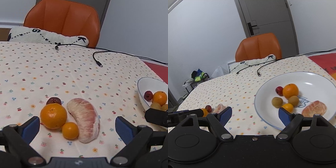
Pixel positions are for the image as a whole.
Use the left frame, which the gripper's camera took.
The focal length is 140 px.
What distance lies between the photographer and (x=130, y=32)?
132.9 cm

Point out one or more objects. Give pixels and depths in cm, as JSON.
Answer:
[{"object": "pomelo slice", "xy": [85, 119], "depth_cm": 22.2}, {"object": "small orange", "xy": [70, 130], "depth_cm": 19.4}, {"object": "worktop", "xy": [2, 75], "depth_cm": 27.5}, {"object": "red fruit", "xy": [54, 100], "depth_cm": 23.0}]

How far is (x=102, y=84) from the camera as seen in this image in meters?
0.36

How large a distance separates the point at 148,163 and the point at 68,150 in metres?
0.15

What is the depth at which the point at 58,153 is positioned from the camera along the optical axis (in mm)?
176

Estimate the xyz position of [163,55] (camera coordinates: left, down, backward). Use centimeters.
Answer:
(-62.8, -22.9, -100.5)

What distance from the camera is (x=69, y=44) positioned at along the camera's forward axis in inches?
20.87

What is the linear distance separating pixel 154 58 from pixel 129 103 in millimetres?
937

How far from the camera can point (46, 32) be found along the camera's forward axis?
30.74 inches

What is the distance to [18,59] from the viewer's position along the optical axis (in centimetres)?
34.7

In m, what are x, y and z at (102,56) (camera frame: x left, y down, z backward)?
(-0.070, -0.101, -0.527)

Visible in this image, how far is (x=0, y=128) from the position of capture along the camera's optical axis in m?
0.18

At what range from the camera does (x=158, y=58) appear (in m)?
1.05

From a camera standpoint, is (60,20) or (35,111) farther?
(60,20)

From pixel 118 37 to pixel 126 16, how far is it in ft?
0.84

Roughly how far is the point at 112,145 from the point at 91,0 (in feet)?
5.70

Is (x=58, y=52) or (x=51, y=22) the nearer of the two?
(x=58, y=52)

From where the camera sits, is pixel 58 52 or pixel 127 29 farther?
pixel 127 29
